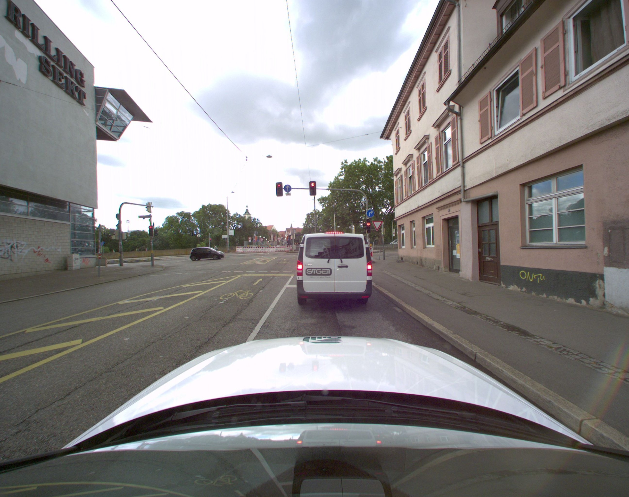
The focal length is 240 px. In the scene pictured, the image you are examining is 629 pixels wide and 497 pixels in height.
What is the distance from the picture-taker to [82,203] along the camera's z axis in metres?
16.7

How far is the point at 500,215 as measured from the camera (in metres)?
7.58

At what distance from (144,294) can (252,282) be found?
3607 mm

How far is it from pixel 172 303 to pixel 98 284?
8.22 meters

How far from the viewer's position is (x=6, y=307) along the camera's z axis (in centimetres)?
691

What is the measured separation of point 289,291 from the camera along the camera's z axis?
7.97 meters

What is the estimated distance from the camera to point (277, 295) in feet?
23.8

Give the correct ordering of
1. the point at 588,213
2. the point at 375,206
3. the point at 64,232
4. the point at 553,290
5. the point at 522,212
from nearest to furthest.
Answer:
1. the point at 588,213
2. the point at 553,290
3. the point at 522,212
4. the point at 64,232
5. the point at 375,206

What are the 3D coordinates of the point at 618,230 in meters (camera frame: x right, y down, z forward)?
(5.86, -0.32, 4.60)

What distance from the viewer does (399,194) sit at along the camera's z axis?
1860cm

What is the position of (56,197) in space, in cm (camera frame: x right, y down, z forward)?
(-1623, -302, 1455)

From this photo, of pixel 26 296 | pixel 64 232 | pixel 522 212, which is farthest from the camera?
pixel 64 232

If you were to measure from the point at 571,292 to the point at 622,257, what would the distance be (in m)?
1.25

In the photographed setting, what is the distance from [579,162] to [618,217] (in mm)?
1456

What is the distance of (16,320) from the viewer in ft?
17.3

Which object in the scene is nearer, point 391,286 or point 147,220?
point 391,286

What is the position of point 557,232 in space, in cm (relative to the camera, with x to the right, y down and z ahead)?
(608, -37, 601)

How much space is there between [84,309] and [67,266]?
15.6 metres

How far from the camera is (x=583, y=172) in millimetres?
5168

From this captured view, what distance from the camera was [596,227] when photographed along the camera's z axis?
197 inches

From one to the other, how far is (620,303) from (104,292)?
47.3 ft

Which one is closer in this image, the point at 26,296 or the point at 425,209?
the point at 26,296

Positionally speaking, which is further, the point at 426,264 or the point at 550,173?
the point at 426,264
